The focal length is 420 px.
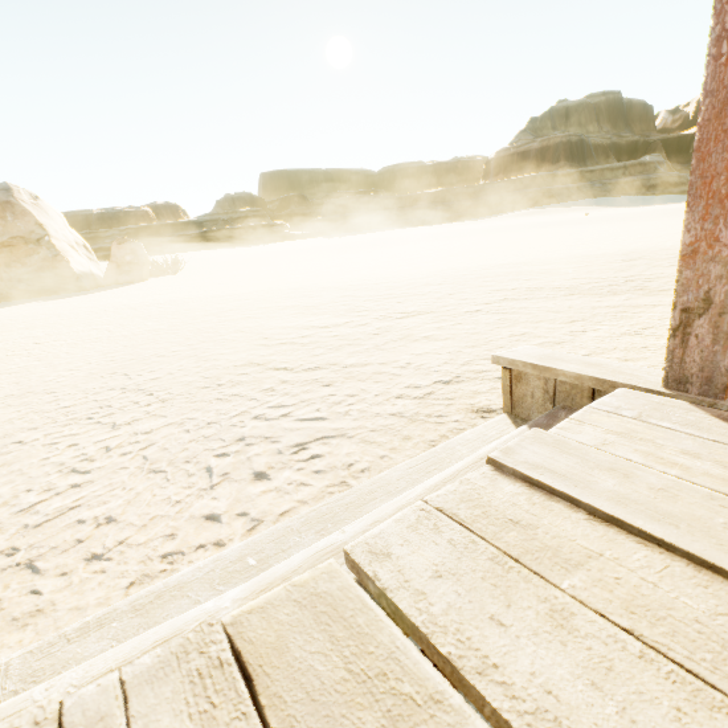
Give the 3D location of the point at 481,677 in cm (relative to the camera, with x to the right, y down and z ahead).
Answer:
(17, 45, 59)

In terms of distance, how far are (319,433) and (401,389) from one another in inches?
29.1

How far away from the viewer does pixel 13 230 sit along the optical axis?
14784mm

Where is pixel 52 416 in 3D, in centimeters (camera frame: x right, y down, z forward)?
(-227, 38, 311)

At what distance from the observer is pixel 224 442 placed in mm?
2387

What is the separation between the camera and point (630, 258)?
807cm

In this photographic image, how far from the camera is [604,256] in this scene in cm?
892

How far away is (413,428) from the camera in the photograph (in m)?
2.30

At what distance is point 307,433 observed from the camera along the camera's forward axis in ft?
7.82

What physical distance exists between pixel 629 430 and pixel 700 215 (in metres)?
0.67

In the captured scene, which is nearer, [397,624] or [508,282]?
[397,624]

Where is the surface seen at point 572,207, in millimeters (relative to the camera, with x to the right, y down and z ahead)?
(35224, -26430, 71403)

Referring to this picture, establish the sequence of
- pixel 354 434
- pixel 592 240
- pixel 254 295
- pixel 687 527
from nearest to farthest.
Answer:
pixel 687 527, pixel 354 434, pixel 254 295, pixel 592 240

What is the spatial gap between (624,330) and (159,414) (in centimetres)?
377

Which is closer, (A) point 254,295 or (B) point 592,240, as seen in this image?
(A) point 254,295

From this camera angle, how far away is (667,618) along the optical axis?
644mm

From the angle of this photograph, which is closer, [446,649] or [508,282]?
[446,649]

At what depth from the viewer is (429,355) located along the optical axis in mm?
3541

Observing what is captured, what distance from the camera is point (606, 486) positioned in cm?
95

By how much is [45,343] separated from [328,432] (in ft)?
18.6

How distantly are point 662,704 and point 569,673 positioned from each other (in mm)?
108

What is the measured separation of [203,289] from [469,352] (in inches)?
376

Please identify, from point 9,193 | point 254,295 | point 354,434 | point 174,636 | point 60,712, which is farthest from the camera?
point 9,193
